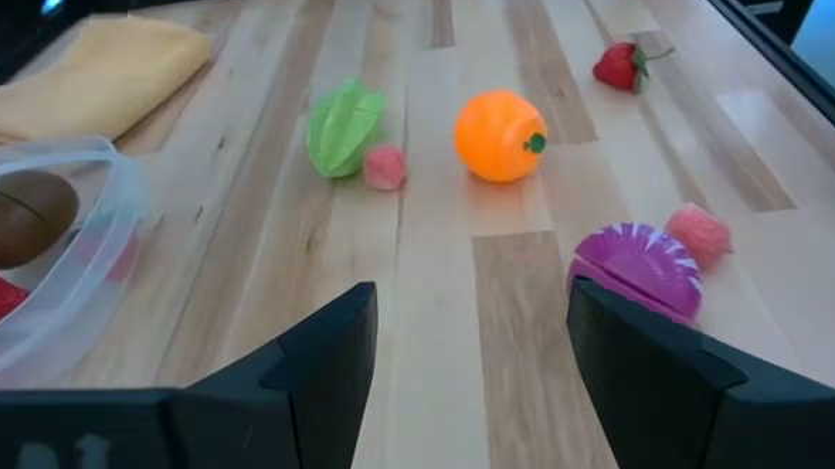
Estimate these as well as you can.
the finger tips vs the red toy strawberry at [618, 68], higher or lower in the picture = Lower.
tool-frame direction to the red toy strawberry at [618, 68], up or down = Up.
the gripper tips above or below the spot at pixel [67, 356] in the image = Above.
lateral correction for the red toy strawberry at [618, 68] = Right.
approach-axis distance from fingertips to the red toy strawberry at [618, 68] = 250mm.
